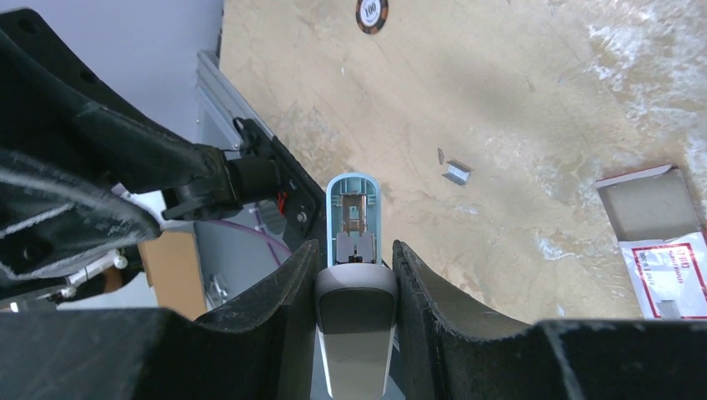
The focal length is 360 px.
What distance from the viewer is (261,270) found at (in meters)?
0.626

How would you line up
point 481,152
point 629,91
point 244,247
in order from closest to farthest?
point 629,91, point 481,152, point 244,247

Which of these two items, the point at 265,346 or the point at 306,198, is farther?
the point at 306,198

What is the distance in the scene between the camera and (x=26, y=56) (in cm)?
16.5

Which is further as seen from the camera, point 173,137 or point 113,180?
point 113,180

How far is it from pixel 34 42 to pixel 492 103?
0.886ft

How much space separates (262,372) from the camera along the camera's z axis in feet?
0.207

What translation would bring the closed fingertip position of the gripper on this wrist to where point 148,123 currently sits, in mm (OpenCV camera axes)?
(-103, -66, 30)

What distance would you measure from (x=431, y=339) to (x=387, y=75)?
0.297m

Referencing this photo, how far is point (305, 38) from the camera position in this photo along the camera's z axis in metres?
0.412

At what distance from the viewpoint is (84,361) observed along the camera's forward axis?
0.102 ft

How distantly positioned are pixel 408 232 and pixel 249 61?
1.144ft

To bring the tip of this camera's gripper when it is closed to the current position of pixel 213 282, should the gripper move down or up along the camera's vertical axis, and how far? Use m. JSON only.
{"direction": "down", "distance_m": 0.149}

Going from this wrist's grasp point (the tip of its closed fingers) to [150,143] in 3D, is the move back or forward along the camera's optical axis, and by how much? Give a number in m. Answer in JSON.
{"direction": "forward", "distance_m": 0.028}

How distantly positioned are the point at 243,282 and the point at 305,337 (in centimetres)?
64.8

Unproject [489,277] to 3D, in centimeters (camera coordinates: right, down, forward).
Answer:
(10.8, 6.0, 30.2)

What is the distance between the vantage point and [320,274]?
0.396 ft

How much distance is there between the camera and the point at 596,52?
0.212m

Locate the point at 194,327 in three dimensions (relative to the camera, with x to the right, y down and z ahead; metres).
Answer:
(-0.019, 0.014, 0.041)

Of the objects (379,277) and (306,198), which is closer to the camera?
(379,277)

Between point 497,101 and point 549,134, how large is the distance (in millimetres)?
45

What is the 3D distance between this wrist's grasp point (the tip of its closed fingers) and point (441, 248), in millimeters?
200

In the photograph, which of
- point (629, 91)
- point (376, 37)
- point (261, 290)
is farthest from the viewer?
point (376, 37)

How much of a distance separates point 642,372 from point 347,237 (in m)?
0.114

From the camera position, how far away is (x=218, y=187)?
41.6cm

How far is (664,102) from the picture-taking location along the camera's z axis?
0.639ft

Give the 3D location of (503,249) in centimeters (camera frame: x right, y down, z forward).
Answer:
(11.3, 3.5, 28.6)
